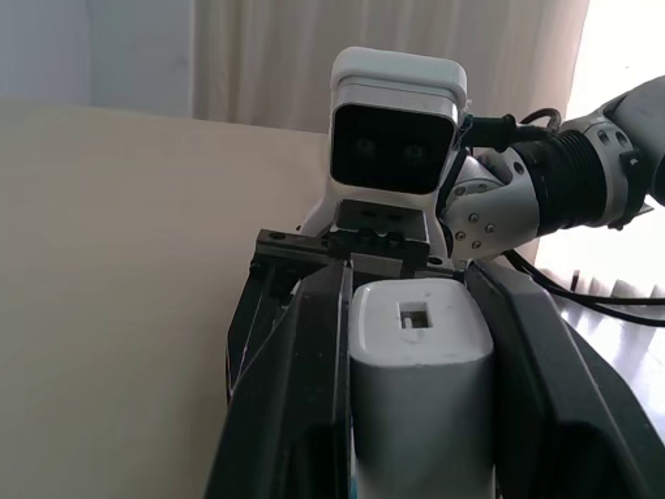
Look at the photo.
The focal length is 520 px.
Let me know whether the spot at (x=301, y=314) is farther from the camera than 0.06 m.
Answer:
Yes
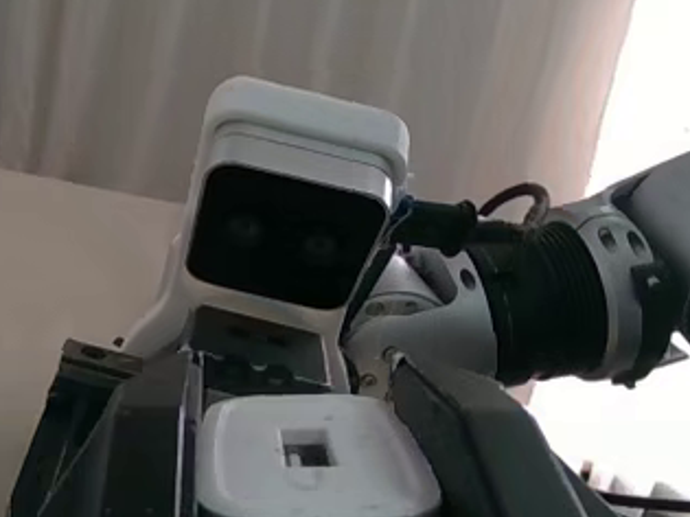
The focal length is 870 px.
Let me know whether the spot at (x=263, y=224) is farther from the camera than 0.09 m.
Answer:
Yes
